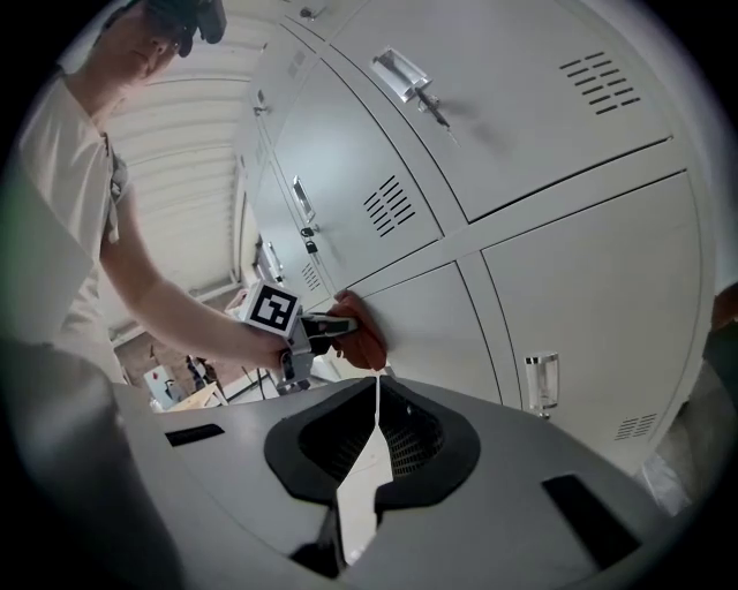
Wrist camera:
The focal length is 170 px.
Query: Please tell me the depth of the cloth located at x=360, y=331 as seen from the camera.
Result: About 312 mm.
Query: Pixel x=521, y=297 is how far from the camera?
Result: About 151 mm.
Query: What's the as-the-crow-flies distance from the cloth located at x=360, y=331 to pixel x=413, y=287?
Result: About 131 mm.
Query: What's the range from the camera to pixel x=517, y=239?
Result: About 136 mm.
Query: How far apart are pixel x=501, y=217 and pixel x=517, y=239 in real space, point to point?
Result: About 26 mm.
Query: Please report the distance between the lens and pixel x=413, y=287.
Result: About 240 mm.
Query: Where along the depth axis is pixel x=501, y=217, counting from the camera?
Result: About 139 mm.
